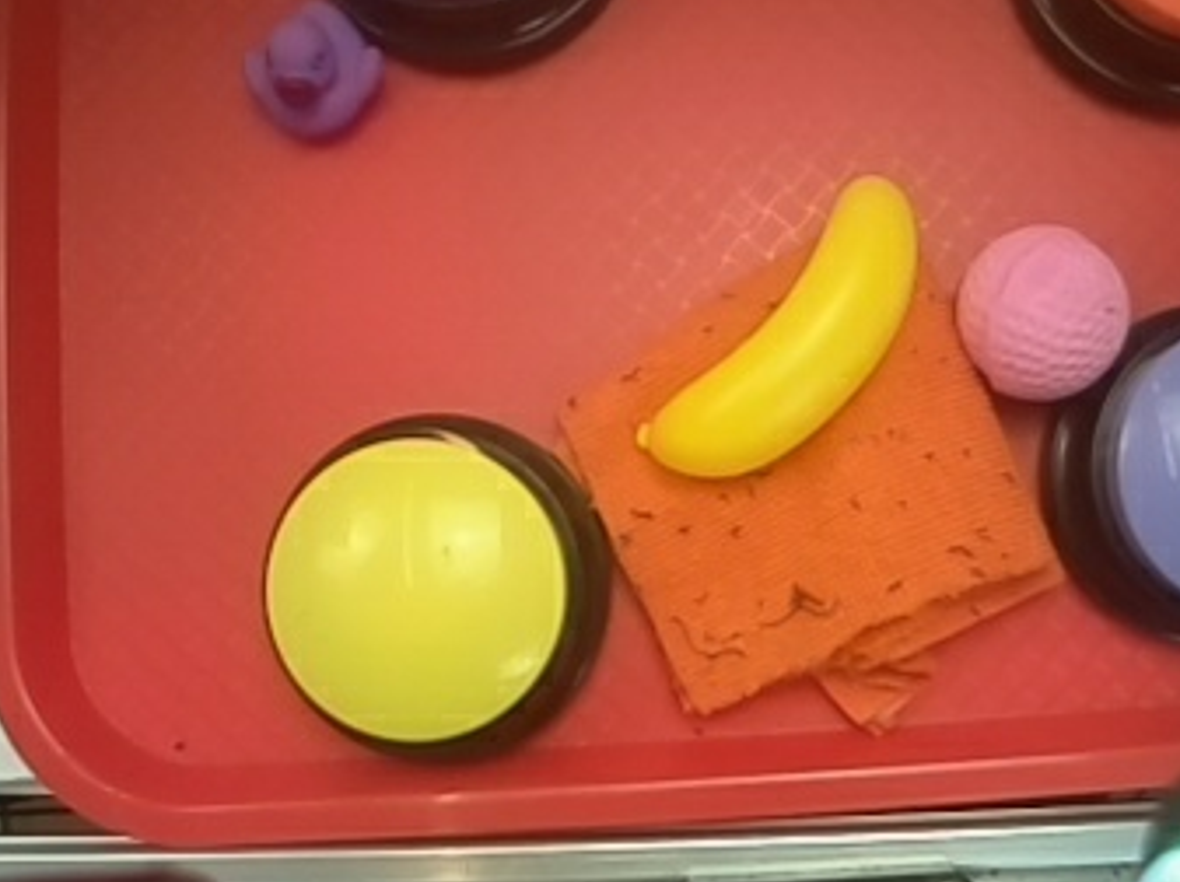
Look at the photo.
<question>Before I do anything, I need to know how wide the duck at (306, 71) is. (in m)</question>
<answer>0.033 meters</answer>
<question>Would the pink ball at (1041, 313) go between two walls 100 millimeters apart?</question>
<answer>yes</answer>
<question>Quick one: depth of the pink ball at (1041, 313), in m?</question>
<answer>0.271 meters</answer>
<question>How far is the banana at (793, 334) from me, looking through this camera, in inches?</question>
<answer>10.7 inches</answer>
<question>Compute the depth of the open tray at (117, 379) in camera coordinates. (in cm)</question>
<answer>29.9 centimeters</answer>
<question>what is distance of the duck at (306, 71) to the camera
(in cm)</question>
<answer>28.9 centimeters</answer>
